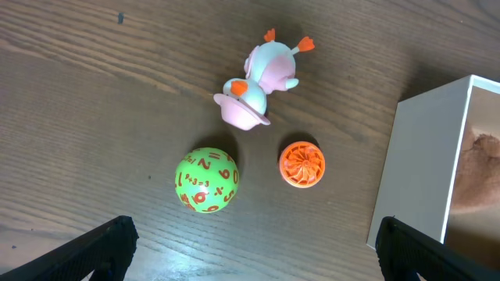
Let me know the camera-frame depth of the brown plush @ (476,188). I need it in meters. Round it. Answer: 0.28 m
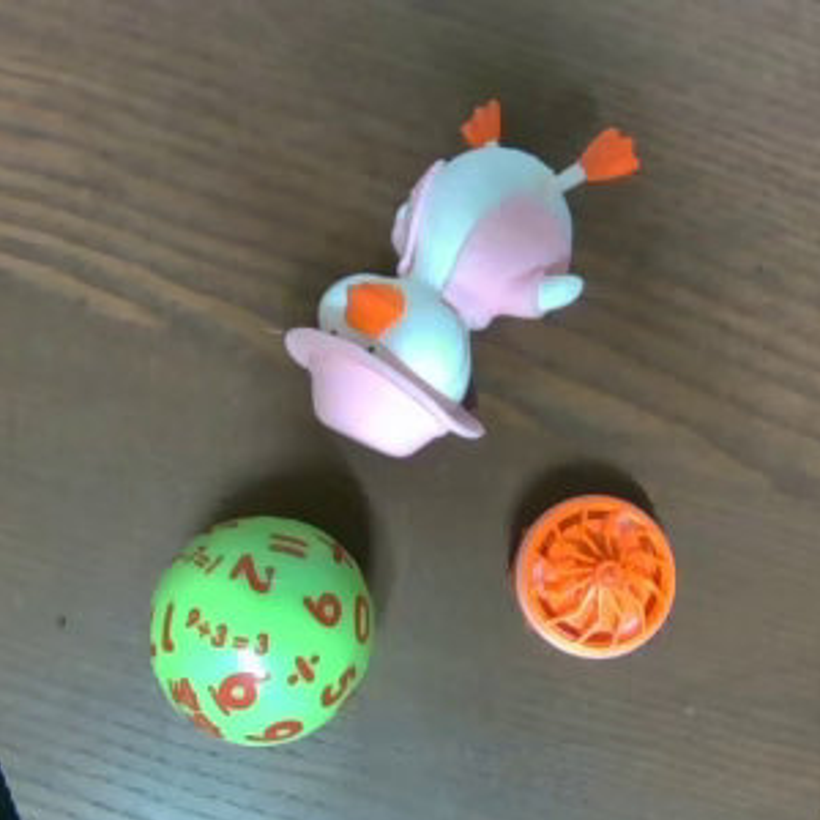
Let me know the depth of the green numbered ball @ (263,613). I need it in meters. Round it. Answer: 0.23 m
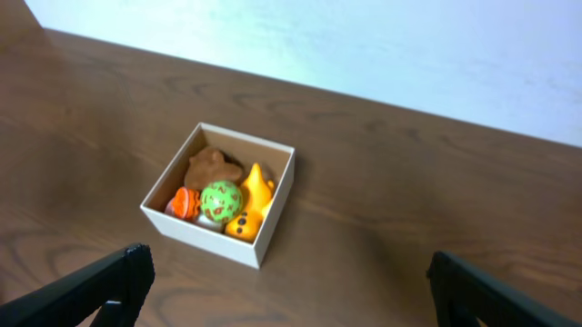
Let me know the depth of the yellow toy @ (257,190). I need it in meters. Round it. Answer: 0.50 m
